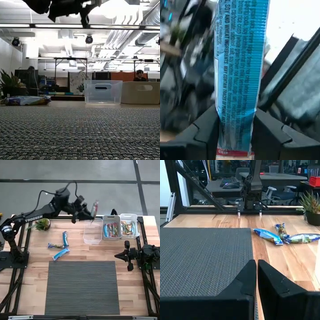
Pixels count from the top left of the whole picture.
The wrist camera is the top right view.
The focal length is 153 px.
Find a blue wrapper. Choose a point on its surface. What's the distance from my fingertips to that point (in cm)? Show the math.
Where the fingertips would meet: pixel (236, 113), depth ~ 11.0 cm
Blue wrapper: pixel (238, 71), depth ~ 7.5 cm
Forward = object depth - fingertip depth = 7.5 - 11.0 = -3.5 cm
Right of the fingertips ~ -0.2 cm
Down from the fingertips ~ -2.7 cm
Total distance = sqrt(forward**2 + right**2 + down**2) = sqrt((-3.5)**2 + (-0.2)**2 + (-2.7)**2) = 4.4 cm
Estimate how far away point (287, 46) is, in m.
2.71
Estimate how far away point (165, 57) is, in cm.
143.4
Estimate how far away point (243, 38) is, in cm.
7.0
